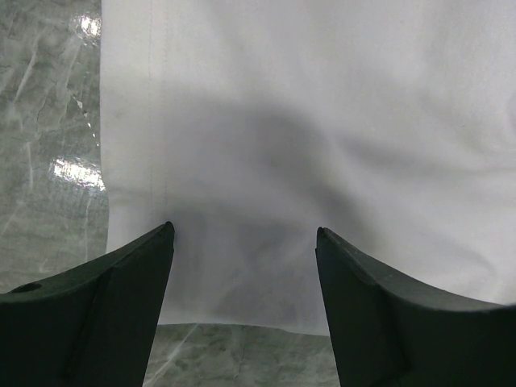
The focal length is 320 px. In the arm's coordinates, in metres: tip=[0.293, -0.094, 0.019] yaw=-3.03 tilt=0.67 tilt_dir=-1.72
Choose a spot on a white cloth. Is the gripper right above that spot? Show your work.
White cloth: pixel (266, 121)
Spot straight below the gripper: (241, 226)
Error right in the image ≈ 0.012 m
Error up in the image ≈ 0.051 m
Image right, in the arm's axes = (cos(yaw), sin(yaw)) = (cos(-3.03), sin(-3.03)) = (-0.994, -0.111)
Image up, in the arm's axes = (-sin(yaw), cos(yaw)) = (0.111, -0.994)
Move = error right × image right + error up × image up = 0.012 × (-0.994, -0.111) + 0.051 × (0.111, -0.994) = (-0.006, -0.052) m
Goal = tip + move = (0.293, -0.094) + (-0.006, -0.052) = (0.287, -0.146) m
Length of the move = √((-0.006)² + (-0.052)²) = 0.052 m
Lined up (within 0.02 m)? 0.052 ≥ 0.02, so no
